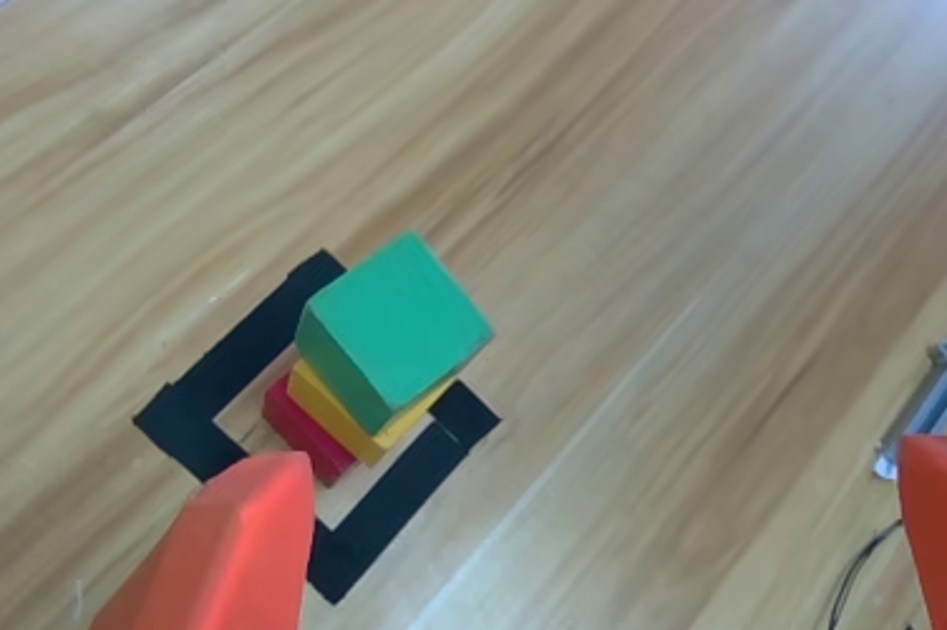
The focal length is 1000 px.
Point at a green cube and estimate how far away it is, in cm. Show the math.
Position in the image: (394, 328)
Endpoints: (324, 380), (454, 281)
Size in pixels = sqrt((454 - 324)^2 + (380 - 281)^2) = 163 px
True size: about 5.1 cm
Depth = focal length * true size / size in pixels = 1000 * 5.1 / 163 = 31.3 cm
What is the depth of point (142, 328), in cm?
37.7
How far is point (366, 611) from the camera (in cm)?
38.2
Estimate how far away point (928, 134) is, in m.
0.526
